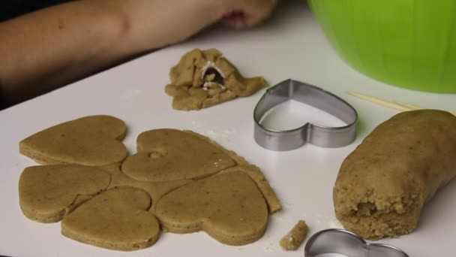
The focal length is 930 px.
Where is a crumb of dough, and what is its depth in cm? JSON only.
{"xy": [295, 237], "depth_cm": 54.8}
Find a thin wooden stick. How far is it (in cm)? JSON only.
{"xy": [379, 101], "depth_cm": 66.2}
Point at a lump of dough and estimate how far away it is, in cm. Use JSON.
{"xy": [208, 80], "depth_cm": 67.9}
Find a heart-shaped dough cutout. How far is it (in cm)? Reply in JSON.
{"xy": [216, 208], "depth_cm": 56.3}
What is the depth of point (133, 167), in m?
0.597
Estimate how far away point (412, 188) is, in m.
0.539
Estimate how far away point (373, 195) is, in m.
0.536
